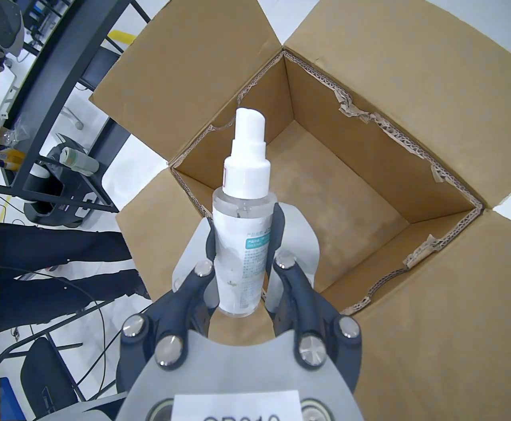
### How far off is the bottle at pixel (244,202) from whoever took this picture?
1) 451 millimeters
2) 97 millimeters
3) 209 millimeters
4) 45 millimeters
2

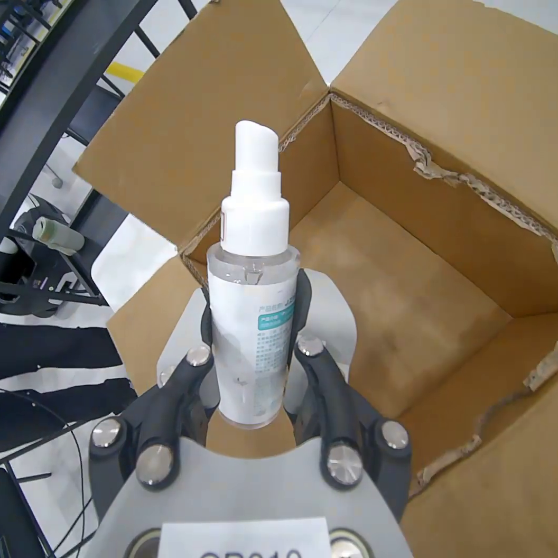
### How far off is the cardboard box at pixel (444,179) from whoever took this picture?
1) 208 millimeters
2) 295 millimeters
1

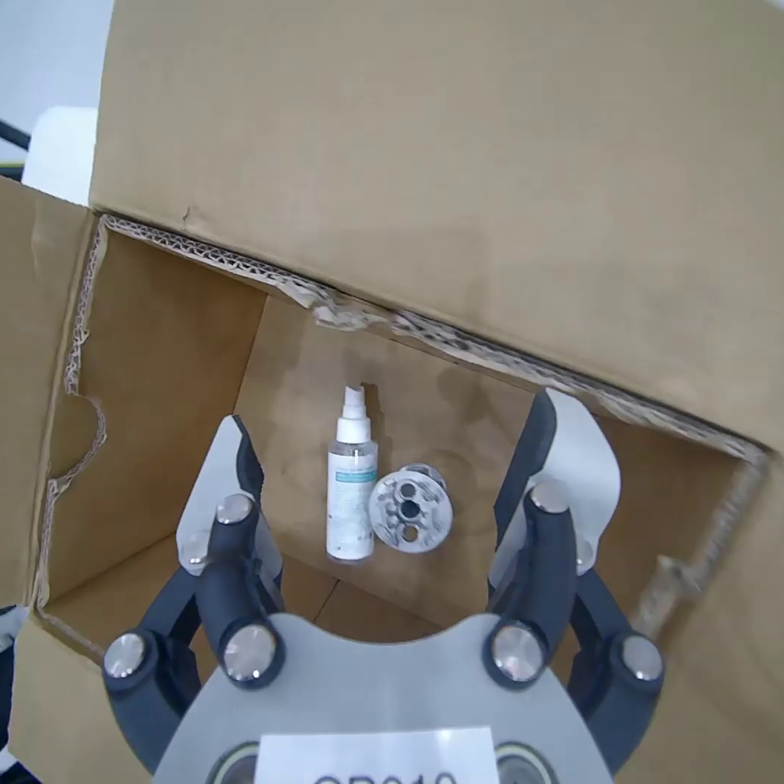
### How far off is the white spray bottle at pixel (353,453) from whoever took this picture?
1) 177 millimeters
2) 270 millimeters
2

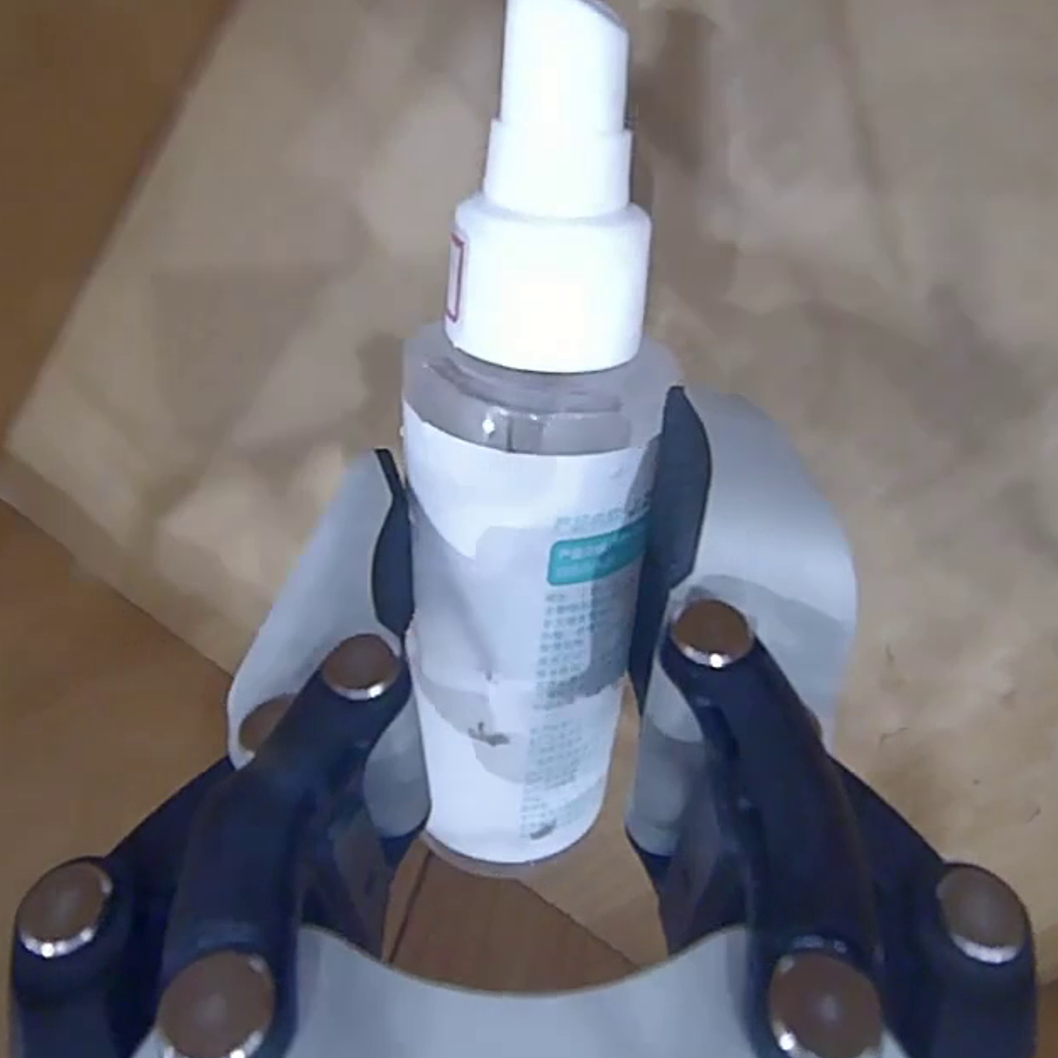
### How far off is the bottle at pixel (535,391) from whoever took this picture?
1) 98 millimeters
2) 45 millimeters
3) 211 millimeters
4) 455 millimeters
1

